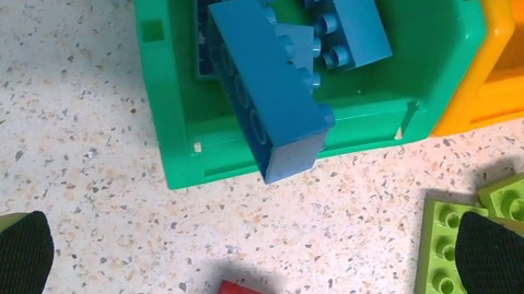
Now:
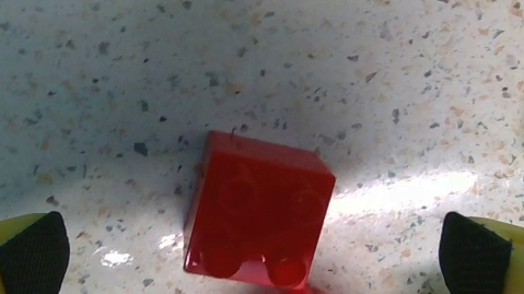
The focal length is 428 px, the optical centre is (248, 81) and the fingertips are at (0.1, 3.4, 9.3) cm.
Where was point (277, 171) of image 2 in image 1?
out of view
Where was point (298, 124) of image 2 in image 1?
[273, 281]
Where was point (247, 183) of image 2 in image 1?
out of view
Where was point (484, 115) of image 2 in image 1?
[382, 288]
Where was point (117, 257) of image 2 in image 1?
out of view
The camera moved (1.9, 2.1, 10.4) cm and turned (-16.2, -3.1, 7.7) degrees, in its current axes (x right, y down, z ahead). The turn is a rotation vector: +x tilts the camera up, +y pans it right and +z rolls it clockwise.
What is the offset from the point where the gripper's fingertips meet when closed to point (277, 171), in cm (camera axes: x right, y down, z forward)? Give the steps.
Match in image 1: out of view, so can't triangulate
Depth ≈ 10.0 cm
Right of the camera = (x − centre x) × depth / focal length = (277 − 248) × 10.0 / 428 = 0.7 cm
Down from the camera = (y − centre y) × depth / focal length = (171 − 81) × 10.0 / 428 = 2.1 cm
From the fingertips = (right, down, depth) − fingertips = (0.7, 2.1, 10.0) − (0.1, 3.4, 9.3) = (0.6, -1.3, 0.7) cm
Would closing now pinch that exact spot? maybe
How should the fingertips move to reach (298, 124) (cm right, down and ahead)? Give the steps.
Match in image 1: (273, 281)
Lens distortion: small, but the shift is too small to rely on once the turn is undone
Depth ≈ 12.0 cm
Right of the camera = (x − centre x) × depth / focal length = (298 − 248) × 12.0 / 428 = 1.4 cm
Down from the camera = (y − centre y) × depth / focal length = (124 − 81) × 12.0 / 428 = 1.2 cm
From the fingertips = (right, down, depth) − fingertips = (1.4, 1.2, 12.0) − (0.1, 3.4, 9.3) = (1.3, -2.2, 2.7) cm
Would closing now pinch that exact spot? no
